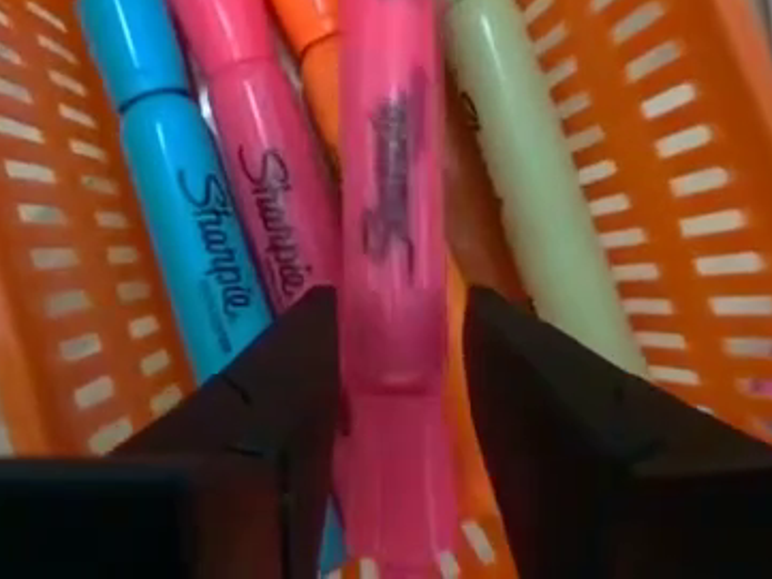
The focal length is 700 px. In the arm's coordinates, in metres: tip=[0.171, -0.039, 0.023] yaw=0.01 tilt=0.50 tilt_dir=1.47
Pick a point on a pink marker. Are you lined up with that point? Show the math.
Pink marker: at (390, 176)
Going straight down, the gripper lands at: (406, 322)
Offset right in the image ≈ -0.004 m
Offset up in the image ≈ 0.021 m
Image right, in the arm's axes = (cos(yaw), sin(yaw)) = (cos(0.01), sin(0.01)) = (1.000, 0.010)
Image up, in the arm's axes = (-sin(yaw), cos(yaw)) = (-0.010, 1.000)
Move = offset right · image right + offset up · image up = -0.004 · (1.000, 0.010) + 0.021 · (-0.010, 1.000) = (-0.004, 0.021) m
Target = tip + move = (0.171, -0.039) + (-0.004, 0.021) = (0.167, -0.018) m
Distance to move = √((-0.004)² + 0.021²) = 0.021 m
Lined up (within 0.02 m)? 0.021 ≥ 0.02, so no
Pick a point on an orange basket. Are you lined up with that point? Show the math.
Orange basket: at (676, 131)
Going straight down, the gripper lands at: (406, 322)
Offset right in the image ≈ 0.047 m
Offset up in the image ≈ 0.032 m
Image right, in the arm's axes = (cos(yaw), sin(yaw)) = (cos(0.01), sin(0.01)) = (1.000, 0.010)
Image up, in the arm's axes = (-sin(yaw), cos(yaw)) = (-0.010, 1.000)
Move = offset right · image right + offset up · image up = 0.047 · (1.000, 0.010) + 0.032 · (-0.010, 1.000) = (0.047, 0.032) m
Target = tip + move = (0.171, -0.039) + (0.047, 0.032) = (0.218, -0.007) m
Distance to move = √(0.047² + 0.032²) = 0.057 m
Lined up (within 0.02 m)? 0.057 ≥ 0.02, so no
